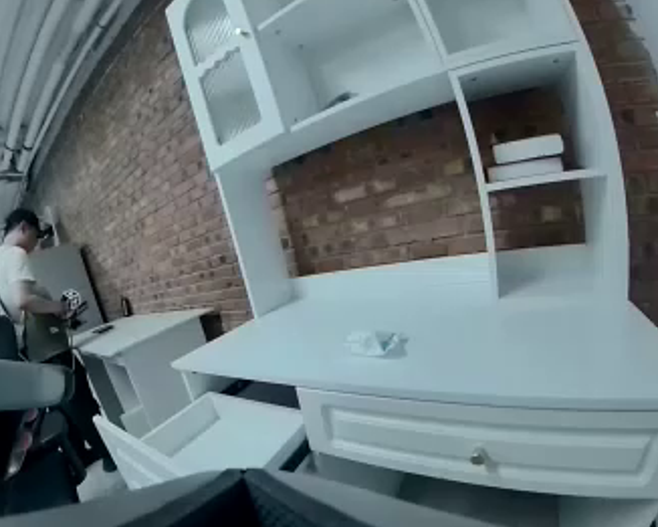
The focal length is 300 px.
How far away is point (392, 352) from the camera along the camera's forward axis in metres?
0.543

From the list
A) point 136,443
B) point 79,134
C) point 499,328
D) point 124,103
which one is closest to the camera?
point 136,443

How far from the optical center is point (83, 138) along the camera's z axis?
1830mm

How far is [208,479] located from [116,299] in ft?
8.717

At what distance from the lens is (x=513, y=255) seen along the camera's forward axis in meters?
0.858

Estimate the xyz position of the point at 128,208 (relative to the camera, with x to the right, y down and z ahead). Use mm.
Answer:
(-1294, -413, 1730)

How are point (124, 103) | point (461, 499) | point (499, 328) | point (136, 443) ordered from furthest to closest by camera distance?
point (124, 103)
point (461, 499)
point (499, 328)
point (136, 443)

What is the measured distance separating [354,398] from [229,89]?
90.1 cm

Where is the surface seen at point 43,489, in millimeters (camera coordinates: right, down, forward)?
(-811, 659, 473)

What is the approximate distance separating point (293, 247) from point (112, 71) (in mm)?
1745

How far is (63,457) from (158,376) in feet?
1.879

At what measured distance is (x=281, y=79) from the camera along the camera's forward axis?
82.6cm

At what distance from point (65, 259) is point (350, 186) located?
2.505 m

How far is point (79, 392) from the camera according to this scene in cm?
116.0

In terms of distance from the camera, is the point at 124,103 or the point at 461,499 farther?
the point at 124,103

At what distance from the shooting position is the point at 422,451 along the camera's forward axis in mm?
425

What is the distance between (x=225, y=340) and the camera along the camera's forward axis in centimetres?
80.5

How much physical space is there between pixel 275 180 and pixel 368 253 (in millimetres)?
468

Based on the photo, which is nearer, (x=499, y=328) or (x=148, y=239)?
(x=499, y=328)

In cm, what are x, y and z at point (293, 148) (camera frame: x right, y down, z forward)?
(-10.2, -37.2, 97.4)

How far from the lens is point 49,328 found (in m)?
1.072

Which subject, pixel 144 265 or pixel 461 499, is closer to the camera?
pixel 461 499

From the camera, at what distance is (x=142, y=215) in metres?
1.676
